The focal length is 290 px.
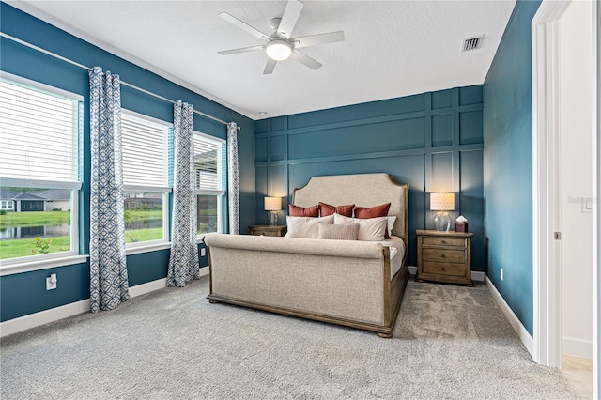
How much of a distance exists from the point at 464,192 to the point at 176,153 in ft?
13.9

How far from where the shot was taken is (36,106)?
8.81 feet

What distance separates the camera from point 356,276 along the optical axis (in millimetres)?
2438

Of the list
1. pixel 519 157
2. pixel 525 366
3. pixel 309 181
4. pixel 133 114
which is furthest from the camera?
pixel 309 181

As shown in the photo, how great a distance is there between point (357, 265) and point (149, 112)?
3.26 m

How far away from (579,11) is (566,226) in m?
1.54

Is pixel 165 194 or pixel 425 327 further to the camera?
pixel 165 194

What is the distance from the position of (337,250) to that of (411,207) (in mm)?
2654

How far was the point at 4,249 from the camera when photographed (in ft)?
8.20

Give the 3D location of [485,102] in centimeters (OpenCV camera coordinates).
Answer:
(258, -136, 399)

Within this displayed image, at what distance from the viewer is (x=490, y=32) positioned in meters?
2.90

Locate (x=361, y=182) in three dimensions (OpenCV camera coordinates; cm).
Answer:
(101, -29, 477)

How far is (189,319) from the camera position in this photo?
2.75 meters

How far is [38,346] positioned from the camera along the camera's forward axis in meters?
2.22

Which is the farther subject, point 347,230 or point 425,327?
point 347,230

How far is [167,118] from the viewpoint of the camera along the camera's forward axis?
3.97m

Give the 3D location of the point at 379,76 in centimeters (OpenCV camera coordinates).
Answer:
(109, -170, 392)

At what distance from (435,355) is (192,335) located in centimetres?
192

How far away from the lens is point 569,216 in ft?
6.89

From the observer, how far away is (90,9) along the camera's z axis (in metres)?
2.58

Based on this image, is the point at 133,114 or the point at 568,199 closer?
the point at 568,199

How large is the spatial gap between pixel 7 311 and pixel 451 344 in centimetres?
368

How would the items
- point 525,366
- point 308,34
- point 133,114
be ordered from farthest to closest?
point 133,114, point 308,34, point 525,366
